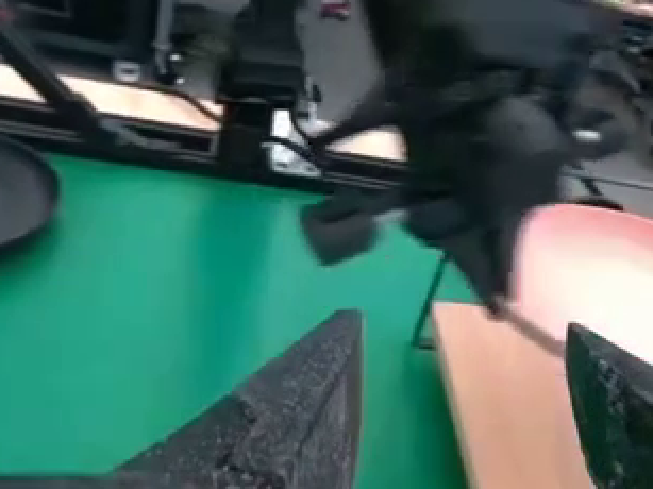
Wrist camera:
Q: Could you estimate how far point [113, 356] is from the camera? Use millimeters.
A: 477 mm, roughly.
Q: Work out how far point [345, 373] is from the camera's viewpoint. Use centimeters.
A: 8.6 cm from the camera.
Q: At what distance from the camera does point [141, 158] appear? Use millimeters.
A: Approximately 678 mm.
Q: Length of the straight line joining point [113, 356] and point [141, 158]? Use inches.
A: I get 10.1 in.
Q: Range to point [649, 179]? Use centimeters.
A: Estimated at 283.8 cm.
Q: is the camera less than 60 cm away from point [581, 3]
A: Yes
